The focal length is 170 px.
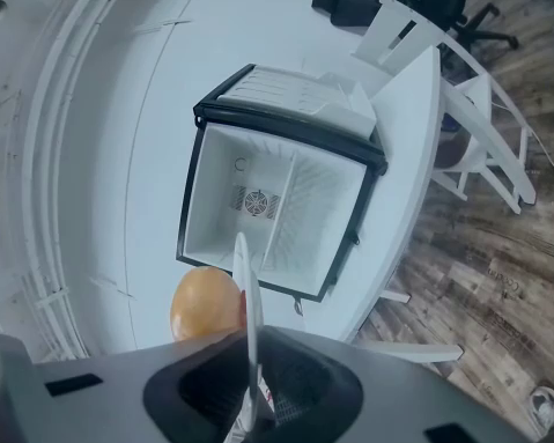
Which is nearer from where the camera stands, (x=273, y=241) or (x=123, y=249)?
(x=273, y=241)

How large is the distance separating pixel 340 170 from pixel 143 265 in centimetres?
149.8

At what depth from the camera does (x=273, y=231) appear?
60.2 centimetres

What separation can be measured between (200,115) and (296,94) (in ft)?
0.92

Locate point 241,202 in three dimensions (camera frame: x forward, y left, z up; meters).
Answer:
(0.629, 0.130, 0.068)

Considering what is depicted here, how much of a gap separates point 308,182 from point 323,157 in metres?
0.18

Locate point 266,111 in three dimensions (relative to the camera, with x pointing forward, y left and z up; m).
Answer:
(0.351, 0.019, 0.237)

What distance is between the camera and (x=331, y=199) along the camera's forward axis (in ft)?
1.95

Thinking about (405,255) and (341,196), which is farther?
(405,255)

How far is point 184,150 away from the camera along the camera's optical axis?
1.00 metres

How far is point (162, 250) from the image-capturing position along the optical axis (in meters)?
1.13

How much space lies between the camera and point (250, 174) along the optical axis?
24.05 inches

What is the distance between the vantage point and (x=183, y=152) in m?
1.01

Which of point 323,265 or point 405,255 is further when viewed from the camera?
point 405,255

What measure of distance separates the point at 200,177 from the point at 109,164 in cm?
128.1

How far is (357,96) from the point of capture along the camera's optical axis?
0.47 metres

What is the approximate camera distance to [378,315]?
1.07m
